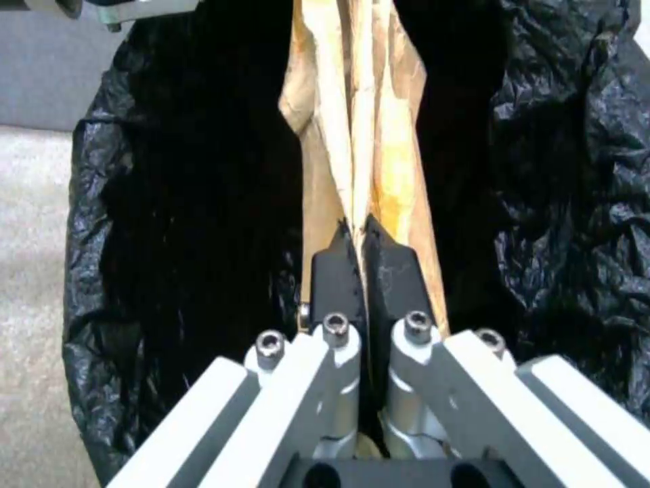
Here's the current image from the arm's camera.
Of the two, the surface at (395, 236) and the surface at (305, 108), which is closest to the camera?
a. the surface at (305, 108) b. the surface at (395, 236)
b
Seen from the camera, which is farther off, the surface at (416, 292) or the surface at (63, 461)?
a. the surface at (416, 292) b. the surface at (63, 461)
b
In three-dimensional space, how far apart are the surface at (305, 108) and the surface at (56, 368)?
a. 369 mm b. 182 mm
a
Is the surface at (414, 263) farther from the camera than the surface at (56, 368), or is it the other way around?
a. the surface at (414, 263) b. the surface at (56, 368)
b
